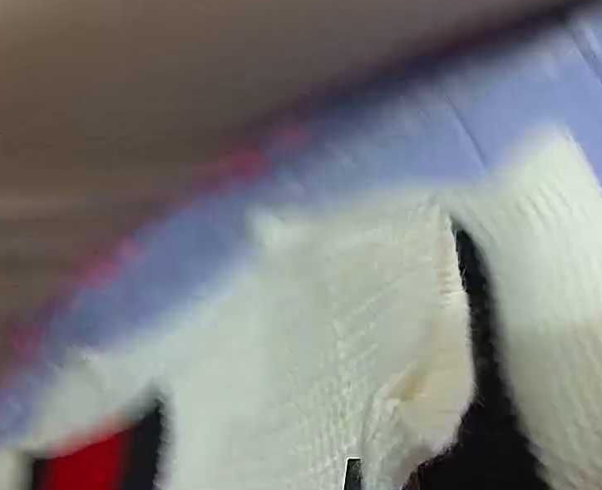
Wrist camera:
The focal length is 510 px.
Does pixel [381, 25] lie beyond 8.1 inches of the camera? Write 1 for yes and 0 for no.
1

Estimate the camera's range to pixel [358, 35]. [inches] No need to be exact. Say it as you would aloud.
eleven inches

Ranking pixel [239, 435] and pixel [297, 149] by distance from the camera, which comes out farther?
pixel [297, 149]

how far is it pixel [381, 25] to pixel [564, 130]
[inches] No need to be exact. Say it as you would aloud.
five inches

